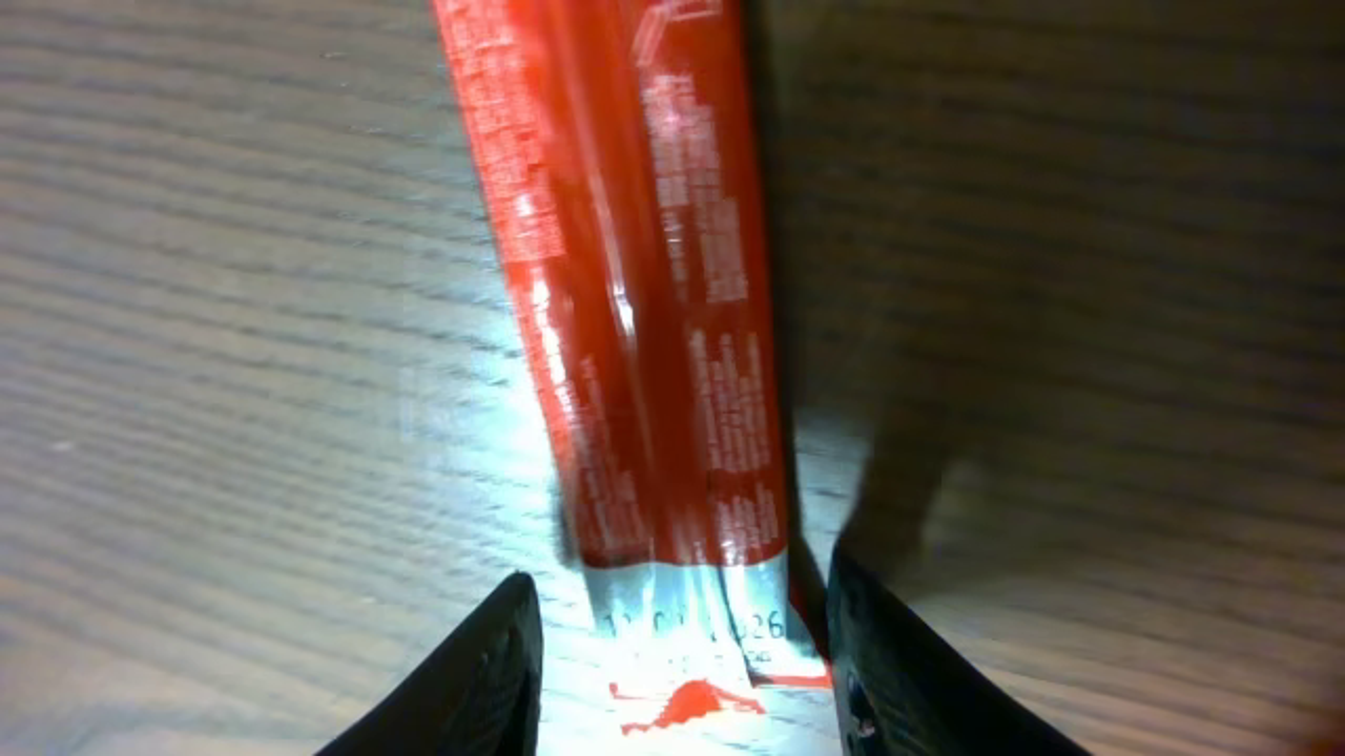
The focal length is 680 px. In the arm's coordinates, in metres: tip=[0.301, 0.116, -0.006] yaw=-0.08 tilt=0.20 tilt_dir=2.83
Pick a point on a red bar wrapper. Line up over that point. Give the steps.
Red bar wrapper: at (599, 82)
Spot straight below the gripper: (665, 623)
Offset right in the image ≈ -0.007 m
Offset up in the image ≈ 0.070 m
Image right, in the arm's axes = (cos(yaw), sin(yaw)) = (cos(-0.08), sin(-0.08)) = (0.997, -0.080)
Image up, in the arm's axes = (-sin(yaw), cos(yaw)) = (0.080, 0.997)
Move = offset right × image right + offset up × image up = -0.007 × (0.997, -0.080) + 0.070 × (0.080, 0.997) = (-0.001, 0.070) m
Target = tip + move = (0.301, 0.116) + (-0.001, 0.070) = (0.300, 0.186) m
Distance to move = √((-0.001)² + 0.070²) = 0.070 m
Lined up to begin with (within 0.02 m)? 0.070 ≥ 0.02, so no
